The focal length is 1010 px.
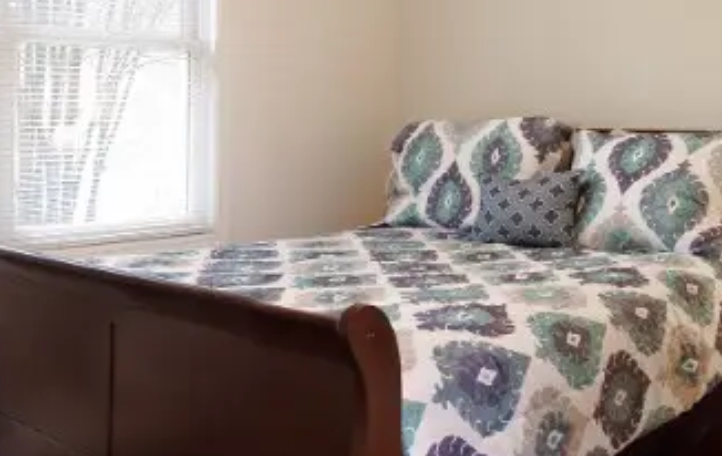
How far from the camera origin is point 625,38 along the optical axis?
357cm

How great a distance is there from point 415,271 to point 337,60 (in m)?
1.76

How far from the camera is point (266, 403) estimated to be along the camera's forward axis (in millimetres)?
1688

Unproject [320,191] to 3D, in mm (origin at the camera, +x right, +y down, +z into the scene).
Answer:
(-163, -150, 4104)

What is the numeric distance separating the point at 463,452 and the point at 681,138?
1.75 meters

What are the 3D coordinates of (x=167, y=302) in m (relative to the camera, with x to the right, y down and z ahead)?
(-0.35, 0.13, 1.89)

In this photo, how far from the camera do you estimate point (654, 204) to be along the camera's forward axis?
2873 millimetres

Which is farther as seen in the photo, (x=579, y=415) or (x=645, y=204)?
(x=645, y=204)

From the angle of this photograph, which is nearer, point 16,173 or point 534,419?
point 534,419

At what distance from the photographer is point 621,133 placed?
3.23 m

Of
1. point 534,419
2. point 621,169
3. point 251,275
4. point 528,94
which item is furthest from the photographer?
point 528,94

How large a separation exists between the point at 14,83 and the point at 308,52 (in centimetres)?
121

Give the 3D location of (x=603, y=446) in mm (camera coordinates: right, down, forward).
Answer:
(455, 407, 1897)

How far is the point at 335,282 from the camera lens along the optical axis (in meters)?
2.41

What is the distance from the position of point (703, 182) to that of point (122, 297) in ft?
5.49

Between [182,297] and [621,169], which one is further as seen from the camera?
[621,169]

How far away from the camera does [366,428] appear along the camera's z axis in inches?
57.1

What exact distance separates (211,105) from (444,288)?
1.68 metres

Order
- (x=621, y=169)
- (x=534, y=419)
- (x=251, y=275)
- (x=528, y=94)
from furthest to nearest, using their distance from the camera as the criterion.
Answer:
(x=528, y=94)
(x=621, y=169)
(x=251, y=275)
(x=534, y=419)

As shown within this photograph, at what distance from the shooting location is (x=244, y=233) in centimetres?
384

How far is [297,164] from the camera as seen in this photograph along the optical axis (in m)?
4.01

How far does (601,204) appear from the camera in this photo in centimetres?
300

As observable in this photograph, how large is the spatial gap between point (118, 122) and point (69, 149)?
0.20 metres
